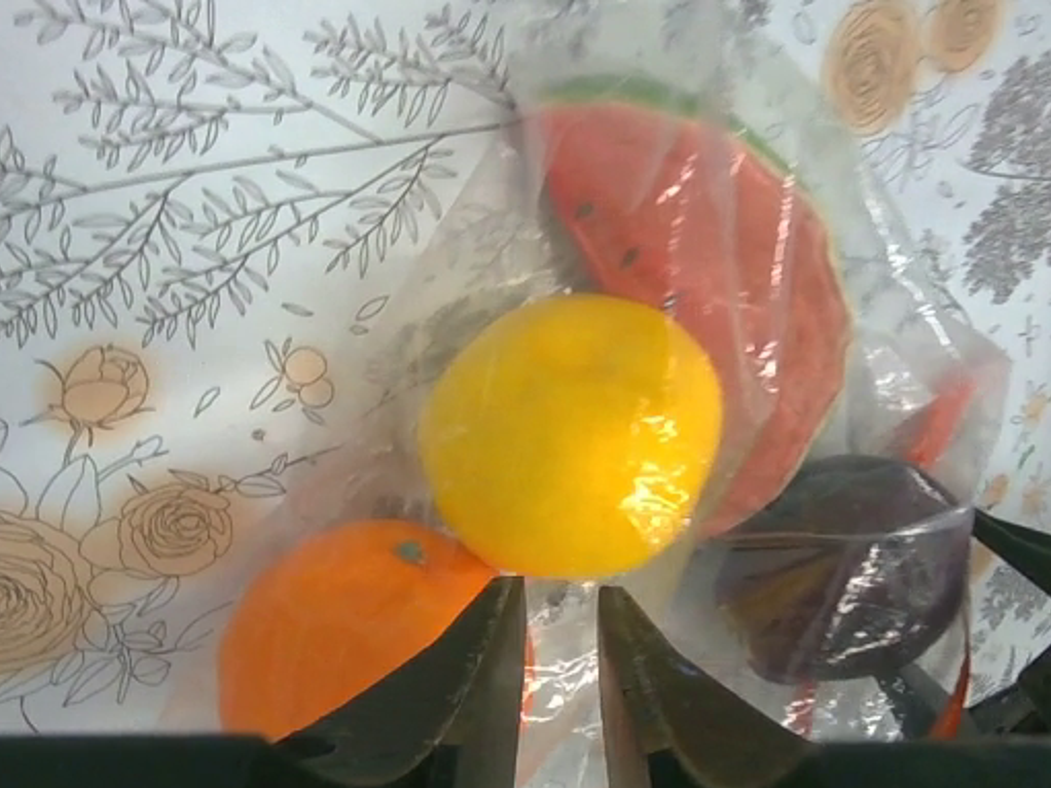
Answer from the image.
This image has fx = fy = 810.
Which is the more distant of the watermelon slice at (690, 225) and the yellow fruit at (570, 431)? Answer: The watermelon slice.
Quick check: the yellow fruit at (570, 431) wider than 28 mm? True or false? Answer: True.
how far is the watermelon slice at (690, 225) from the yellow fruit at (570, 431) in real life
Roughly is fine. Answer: 7 cm.
